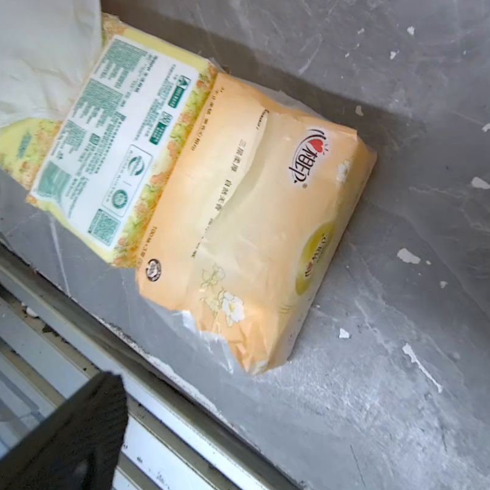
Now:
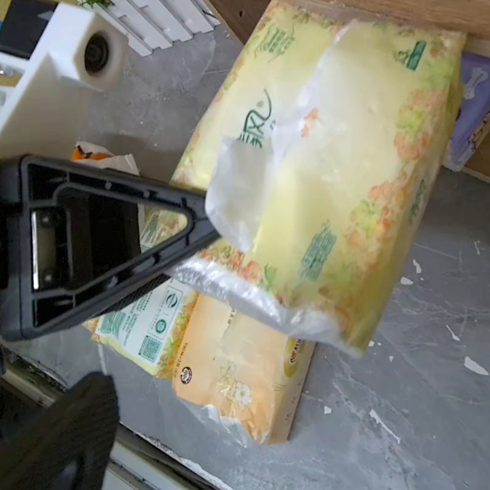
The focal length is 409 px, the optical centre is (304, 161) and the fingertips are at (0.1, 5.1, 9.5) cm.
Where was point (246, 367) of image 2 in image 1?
[239, 276]
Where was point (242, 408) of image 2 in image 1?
[230, 325]
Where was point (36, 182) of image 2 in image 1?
out of view
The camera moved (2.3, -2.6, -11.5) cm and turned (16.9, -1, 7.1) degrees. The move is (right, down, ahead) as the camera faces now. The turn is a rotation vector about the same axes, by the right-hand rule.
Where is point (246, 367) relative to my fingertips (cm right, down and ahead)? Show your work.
Same point in image 1: (239, 276)
Lens distortion: small, but non-square pixels can throw off triangulation
Depth by eye ≈ 29.0 cm
Right of the camera ≈ -4.1 cm
Down from the camera ≈ 13.7 cm
From the fingertips = (right, down, depth) - fingertips = (-4.1, 13.7, 29.0) - (0.1, 5.1, 9.5) = (-4.2, 8.6, 19.5) cm
Between the fingers? no
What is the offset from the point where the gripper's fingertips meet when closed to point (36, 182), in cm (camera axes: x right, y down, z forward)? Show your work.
Same point in image 1: out of view, so can't triangulate
Depth by eye ≈ 16.1 cm
Right of the camera = (x - centre x) * depth / focal length = (36 - 304) * 16.1 / 409 = -10.5 cm
Down from the camera = (y - centre y) * depth / focal length = (182 - 161) * 16.1 / 409 = 0.8 cm
From the fingertips = (right, down, depth) - fingertips = (-10.5, 0.8, 16.1) - (0.1, 5.1, 9.5) = (-10.6, -4.3, 6.6) cm
Between the fingers? no
